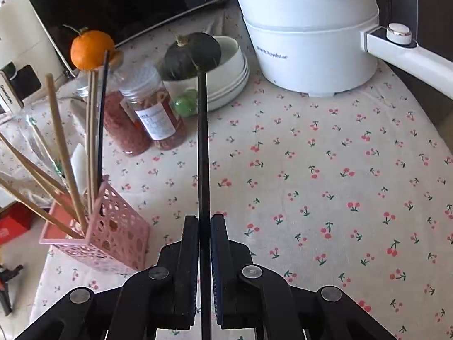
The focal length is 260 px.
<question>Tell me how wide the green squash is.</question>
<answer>0.097 m</answer>
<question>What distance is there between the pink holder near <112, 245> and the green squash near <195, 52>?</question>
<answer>0.299 m</answer>
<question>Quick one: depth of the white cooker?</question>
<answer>0.275 m</answer>
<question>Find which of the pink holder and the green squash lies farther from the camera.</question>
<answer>The green squash</answer>
